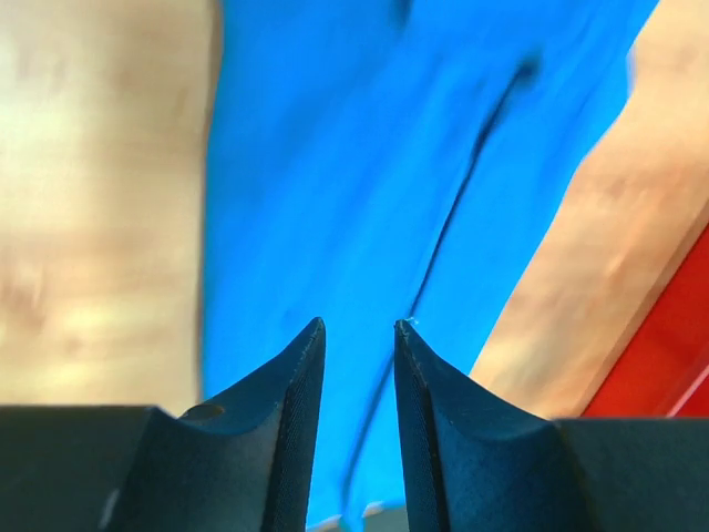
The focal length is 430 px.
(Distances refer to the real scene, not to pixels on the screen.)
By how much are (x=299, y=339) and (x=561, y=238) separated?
10.73 inches

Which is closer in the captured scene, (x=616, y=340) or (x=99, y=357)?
(x=99, y=357)

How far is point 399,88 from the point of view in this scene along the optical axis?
0.644 ft

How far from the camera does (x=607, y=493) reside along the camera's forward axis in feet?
0.096

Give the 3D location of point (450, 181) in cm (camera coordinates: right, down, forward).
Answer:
(4.8, -4.8, 23.7)

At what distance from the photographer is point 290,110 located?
181 mm

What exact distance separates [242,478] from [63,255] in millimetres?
173

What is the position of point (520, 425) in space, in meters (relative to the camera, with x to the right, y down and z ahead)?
(0.025, 0.024, 0.067)

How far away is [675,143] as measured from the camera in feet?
1.072

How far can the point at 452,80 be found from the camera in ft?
0.668

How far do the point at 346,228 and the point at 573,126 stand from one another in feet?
0.490

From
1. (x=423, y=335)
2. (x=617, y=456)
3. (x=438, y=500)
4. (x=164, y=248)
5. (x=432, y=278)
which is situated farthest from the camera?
(x=423, y=335)

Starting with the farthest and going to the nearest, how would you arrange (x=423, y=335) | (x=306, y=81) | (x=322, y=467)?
1. (x=322, y=467)
2. (x=423, y=335)
3. (x=306, y=81)

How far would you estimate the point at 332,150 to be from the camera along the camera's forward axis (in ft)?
0.655

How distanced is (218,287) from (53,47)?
114 mm

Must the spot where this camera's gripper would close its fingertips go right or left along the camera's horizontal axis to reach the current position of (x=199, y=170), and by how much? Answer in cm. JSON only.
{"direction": "left", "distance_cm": 6.8}

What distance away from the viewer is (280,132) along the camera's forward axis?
0.606ft

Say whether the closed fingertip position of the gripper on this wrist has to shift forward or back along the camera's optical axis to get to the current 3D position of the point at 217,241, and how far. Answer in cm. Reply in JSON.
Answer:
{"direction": "forward", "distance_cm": 5.2}

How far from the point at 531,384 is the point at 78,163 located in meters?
0.436

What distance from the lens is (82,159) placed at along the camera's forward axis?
163mm

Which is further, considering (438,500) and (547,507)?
(438,500)

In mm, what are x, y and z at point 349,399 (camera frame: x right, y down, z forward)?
(-9, 95, 317)

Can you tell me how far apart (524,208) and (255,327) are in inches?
7.28

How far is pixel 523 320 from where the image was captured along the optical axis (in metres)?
0.372

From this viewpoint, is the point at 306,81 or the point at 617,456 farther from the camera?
the point at 306,81

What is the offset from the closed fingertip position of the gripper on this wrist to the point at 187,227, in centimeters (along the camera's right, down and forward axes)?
(-7.9, -3.9, 4.8)

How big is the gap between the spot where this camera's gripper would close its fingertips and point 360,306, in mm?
119
